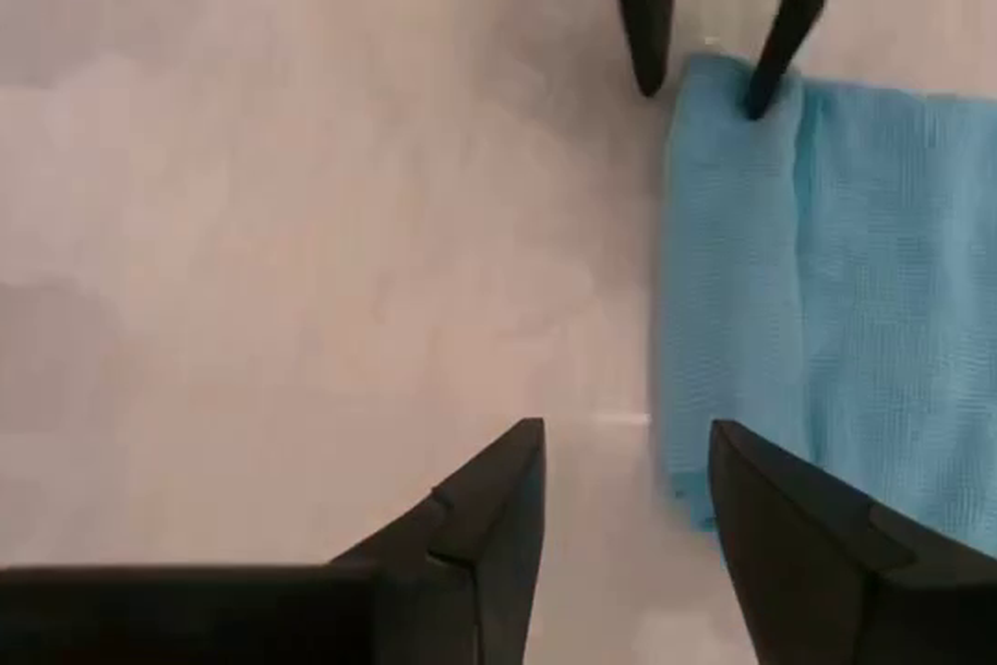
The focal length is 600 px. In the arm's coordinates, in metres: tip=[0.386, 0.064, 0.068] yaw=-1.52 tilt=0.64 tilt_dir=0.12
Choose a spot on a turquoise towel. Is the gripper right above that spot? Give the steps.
Turquoise towel: at (911, 307)
Where the gripper would land: (622, 464)
Gap right in the picture ≈ 0.093 m
Gap up in the picture ≈ 0.048 m
Picture right, in the arm's axes = (cos(yaw), sin(yaw)) = (cos(-1.52), sin(-1.52)) = (0.051, -0.999)
Picture up, in the arm's axes = (-sin(yaw), cos(yaw)) = (0.999, 0.051)
Move = gap right × picture right + gap up × picture up = 0.093 × (0.051, -0.999) + 0.048 × (0.999, 0.051) = (0.053, -0.090) m
Target = tip + move = (0.386, 0.064) + (0.053, -0.090) = (0.439, -0.026) m
Length of the move = √(0.053² + (-0.090)²) = 0.104 m
Lined up (within 0.02 m)? 0.104 ≥ 0.02, so no
